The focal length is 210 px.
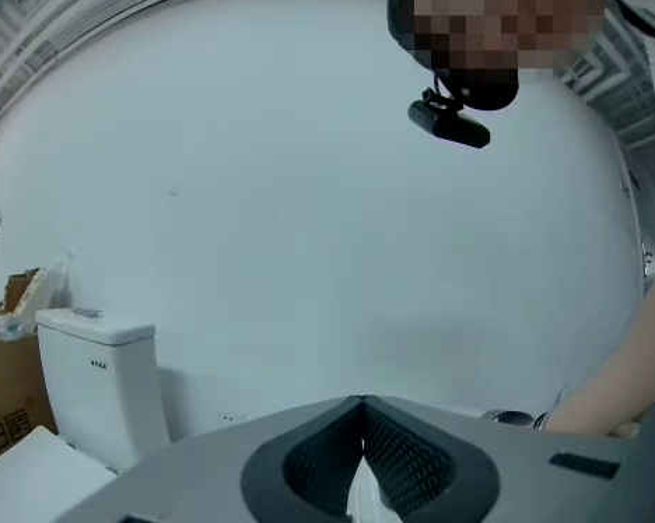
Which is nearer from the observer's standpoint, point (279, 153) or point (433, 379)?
point (433, 379)

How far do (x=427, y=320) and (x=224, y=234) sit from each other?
1.728 feet

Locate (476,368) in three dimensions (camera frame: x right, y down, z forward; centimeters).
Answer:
(40.2, 28.5, 43.7)

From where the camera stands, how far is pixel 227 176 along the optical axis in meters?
0.509

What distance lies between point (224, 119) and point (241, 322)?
0.540 metres

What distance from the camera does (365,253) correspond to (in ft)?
1.577

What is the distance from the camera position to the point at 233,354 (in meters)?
0.458

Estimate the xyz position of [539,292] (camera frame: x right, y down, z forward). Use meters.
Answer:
(0.654, 0.073, 0.458)

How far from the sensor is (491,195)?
49.4 centimetres

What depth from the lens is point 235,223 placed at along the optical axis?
49.4 cm

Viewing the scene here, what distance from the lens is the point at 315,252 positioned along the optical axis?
0.483 metres

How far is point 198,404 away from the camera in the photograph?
0.439 meters

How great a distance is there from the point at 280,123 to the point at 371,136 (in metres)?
0.236

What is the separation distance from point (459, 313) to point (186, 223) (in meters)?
0.721

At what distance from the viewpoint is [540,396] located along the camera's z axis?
16.27 inches

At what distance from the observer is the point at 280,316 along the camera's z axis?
0.467 m

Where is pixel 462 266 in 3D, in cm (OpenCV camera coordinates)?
(34.1, 0.3, 47.2)

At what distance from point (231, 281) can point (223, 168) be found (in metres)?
0.284

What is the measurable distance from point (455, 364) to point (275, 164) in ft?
2.242
